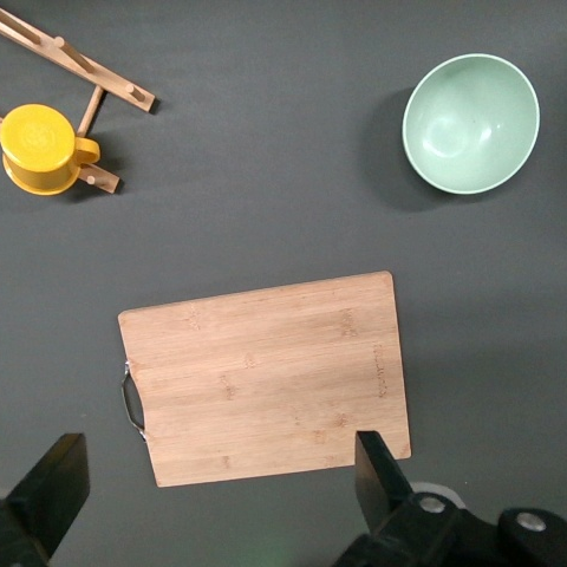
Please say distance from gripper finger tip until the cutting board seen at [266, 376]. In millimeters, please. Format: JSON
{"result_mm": 397}

